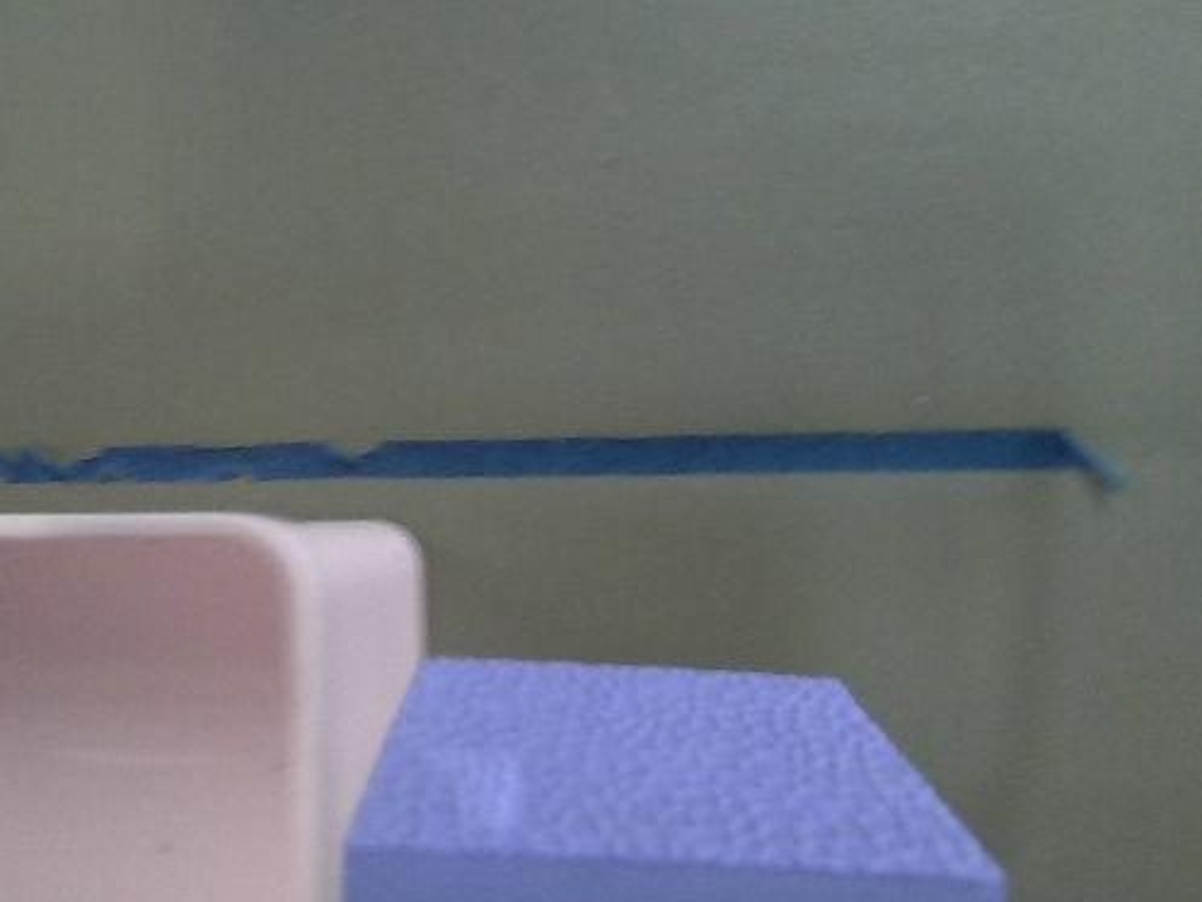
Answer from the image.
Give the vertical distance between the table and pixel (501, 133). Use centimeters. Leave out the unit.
0.0
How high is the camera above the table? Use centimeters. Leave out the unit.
28.5
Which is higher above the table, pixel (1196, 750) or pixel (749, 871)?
pixel (749, 871)
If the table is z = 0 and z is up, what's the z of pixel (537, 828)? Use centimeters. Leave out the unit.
18.4
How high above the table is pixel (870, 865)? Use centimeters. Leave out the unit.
18.3
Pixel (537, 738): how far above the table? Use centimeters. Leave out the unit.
16.3
